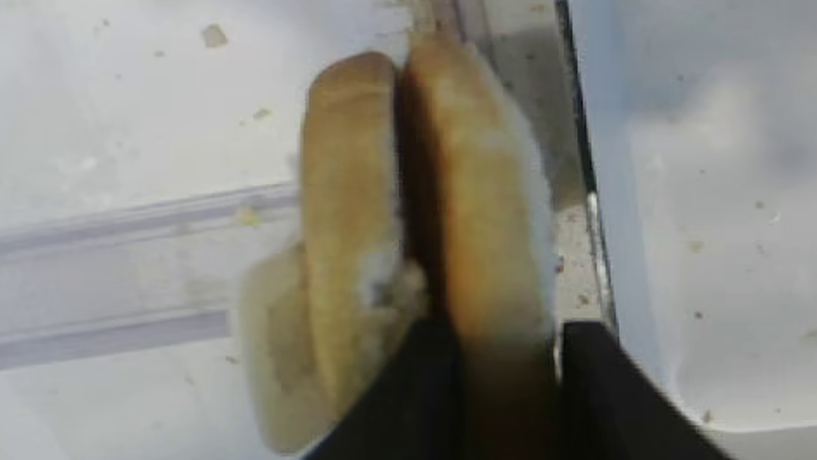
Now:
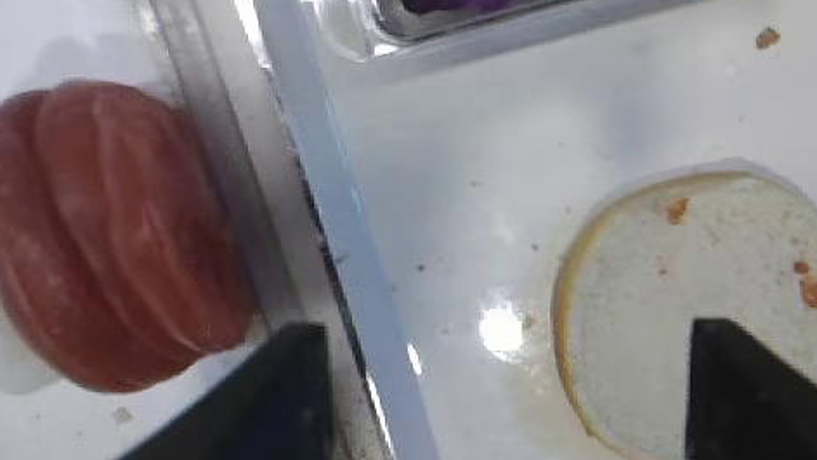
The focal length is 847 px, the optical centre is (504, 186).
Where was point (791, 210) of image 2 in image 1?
out of view
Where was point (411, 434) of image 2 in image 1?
[598, 110]
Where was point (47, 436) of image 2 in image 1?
[123, 53]
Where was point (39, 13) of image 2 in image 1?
out of view
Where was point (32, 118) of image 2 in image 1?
out of view
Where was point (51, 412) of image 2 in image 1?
[128, 20]
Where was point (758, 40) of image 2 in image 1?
out of view
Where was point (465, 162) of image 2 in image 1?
out of view
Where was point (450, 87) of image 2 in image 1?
out of view
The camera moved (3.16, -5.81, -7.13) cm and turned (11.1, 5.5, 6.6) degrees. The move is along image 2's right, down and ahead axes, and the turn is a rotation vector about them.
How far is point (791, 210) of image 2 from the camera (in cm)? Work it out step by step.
Match in image 1: out of view, so can't triangulate
Estimated depth ≈ 25.8 cm
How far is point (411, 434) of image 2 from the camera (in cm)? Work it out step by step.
Match in image 1: (598, 110)
Lens distortion: small
With the camera's turn undone = (598, 110) rotated by (-11.1, -5.5, -6.6) degrees = (516, 269)
Shift in y = 269 − 434 = -165 px
Pixels from centre = 269 − 186 = 83 px
Depth = (focal length × move down − pixels from centre × move ahead) ÷ shift = (847 × (-5.81) − 83 × (-7.13)) ÷ (-165) = (-4921.07 − (-591.79)) ÷ (-165) = -4329.28 ÷ (-165) = 26.2 cm
